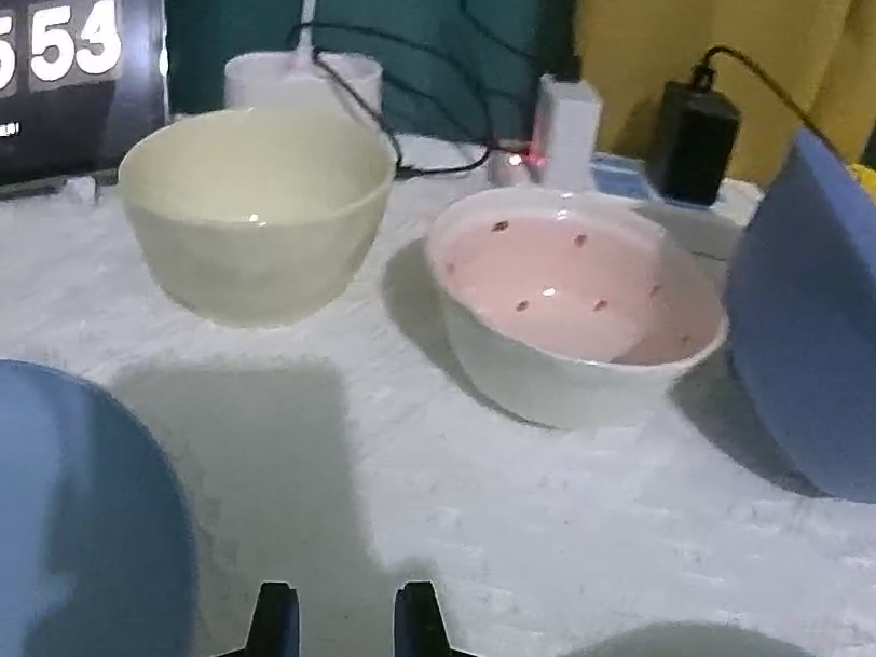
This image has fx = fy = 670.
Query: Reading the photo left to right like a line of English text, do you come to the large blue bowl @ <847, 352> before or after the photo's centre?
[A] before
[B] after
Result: [B] after
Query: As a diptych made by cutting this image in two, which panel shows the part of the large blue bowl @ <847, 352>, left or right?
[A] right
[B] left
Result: [A] right
